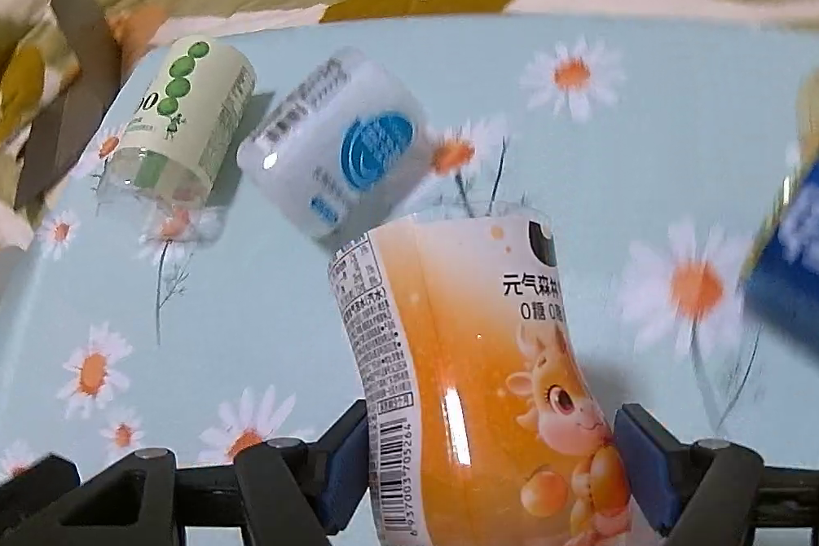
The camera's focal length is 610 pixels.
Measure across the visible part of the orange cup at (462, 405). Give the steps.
True size: about 4.6 cm
Endpoints: (369, 422), (586, 383)
Size in pixels = sqrt((586 - 369)^2 + (422 - 383)^2) = 220 px
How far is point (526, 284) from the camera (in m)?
0.13
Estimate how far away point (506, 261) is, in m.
0.13
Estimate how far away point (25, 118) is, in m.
0.79
